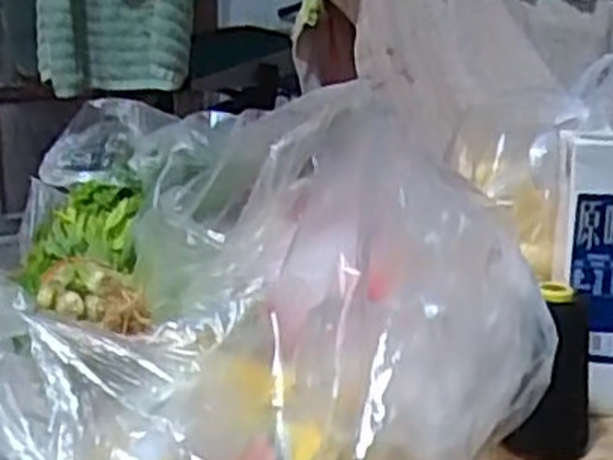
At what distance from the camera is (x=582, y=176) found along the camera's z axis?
64.1 centimetres

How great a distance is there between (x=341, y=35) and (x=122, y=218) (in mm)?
625

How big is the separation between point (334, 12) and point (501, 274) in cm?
93.3

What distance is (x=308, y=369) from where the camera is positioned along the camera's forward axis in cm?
50.0

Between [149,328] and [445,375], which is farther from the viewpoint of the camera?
[149,328]

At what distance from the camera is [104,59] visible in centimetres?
178.5

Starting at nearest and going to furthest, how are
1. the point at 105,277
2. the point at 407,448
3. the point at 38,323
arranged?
the point at 38,323, the point at 407,448, the point at 105,277

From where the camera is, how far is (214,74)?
97.46 inches

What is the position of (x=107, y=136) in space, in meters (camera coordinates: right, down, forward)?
(-0.220, -0.104, 1.032)

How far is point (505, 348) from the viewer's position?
563mm

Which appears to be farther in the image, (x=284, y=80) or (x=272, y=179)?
(x=284, y=80)

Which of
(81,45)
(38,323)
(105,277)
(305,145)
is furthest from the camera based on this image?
(81,45)

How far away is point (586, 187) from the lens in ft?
2.110

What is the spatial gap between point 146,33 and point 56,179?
873 millimetres

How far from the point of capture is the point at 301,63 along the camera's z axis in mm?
1494

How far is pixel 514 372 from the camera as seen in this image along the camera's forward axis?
0.563 meters

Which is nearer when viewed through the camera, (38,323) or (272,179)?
(38,323)

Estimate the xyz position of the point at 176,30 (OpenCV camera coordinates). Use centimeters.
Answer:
(-23.2, -35.5, 166.0)

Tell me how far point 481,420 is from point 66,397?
0.782ft

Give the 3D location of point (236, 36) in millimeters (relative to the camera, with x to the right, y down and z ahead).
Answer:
(-175, -484, 2339)

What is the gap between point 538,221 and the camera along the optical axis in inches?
30.10

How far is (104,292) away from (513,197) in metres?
0.336

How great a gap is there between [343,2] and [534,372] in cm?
95.6
